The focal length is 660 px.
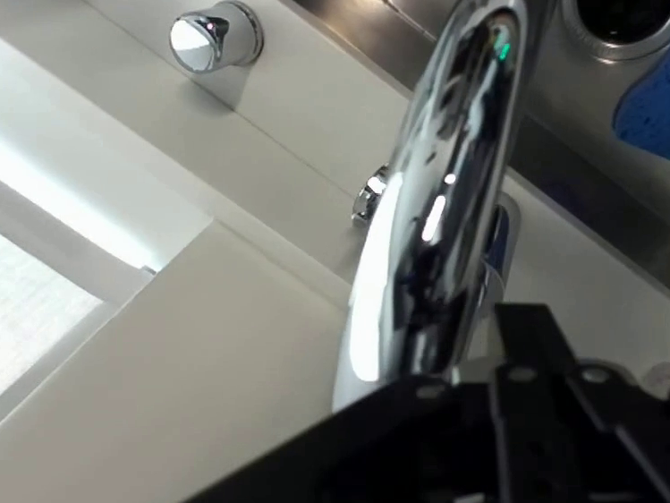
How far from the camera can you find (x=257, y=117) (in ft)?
1.819

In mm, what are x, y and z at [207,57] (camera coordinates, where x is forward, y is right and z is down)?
(483, -89, -137)

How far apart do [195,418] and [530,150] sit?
0.433m

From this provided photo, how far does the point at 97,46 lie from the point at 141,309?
0.775 ft

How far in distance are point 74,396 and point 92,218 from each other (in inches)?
7.87

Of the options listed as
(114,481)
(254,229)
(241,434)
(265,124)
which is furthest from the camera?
(265,124)

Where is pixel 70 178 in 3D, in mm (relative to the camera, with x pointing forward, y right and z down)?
(514, -195, -54)

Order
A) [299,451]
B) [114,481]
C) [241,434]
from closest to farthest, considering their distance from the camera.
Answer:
[299,451], [114,481], [241,434]

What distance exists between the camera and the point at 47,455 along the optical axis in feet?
1.061

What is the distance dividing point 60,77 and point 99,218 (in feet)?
0.337

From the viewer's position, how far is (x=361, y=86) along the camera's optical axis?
0.512 meters

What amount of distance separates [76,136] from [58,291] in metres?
0.115

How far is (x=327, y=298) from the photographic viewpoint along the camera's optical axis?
19.19 inches

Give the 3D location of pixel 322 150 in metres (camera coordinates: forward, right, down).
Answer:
(0.549, -0.009, -0.083)

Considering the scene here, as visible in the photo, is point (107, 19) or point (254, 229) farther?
point (107, 19)

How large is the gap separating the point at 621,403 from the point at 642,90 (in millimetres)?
559

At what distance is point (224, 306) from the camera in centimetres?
43.6

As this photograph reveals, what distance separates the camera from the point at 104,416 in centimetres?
34.8

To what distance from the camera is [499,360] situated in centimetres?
13.8

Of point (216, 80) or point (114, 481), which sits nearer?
point (114, 481)

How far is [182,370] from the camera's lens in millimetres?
388

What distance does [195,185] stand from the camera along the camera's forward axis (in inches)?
19.04

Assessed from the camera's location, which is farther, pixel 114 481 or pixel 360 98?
pixel 360 98
